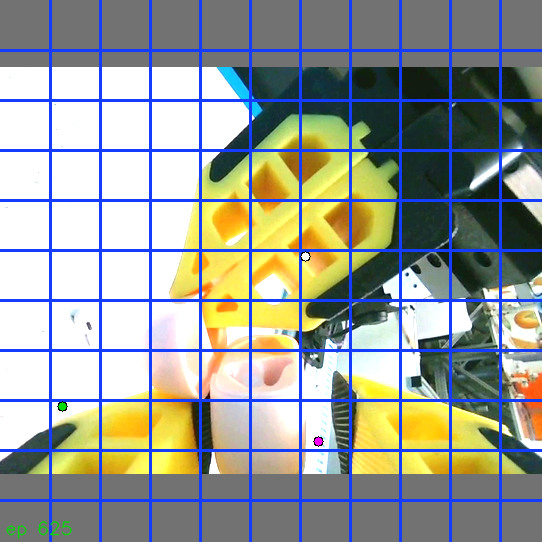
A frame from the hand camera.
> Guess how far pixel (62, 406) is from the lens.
~246mm
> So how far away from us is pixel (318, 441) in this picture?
~477mm
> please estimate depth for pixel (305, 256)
~85mm
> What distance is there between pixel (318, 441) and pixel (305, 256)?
~471mm
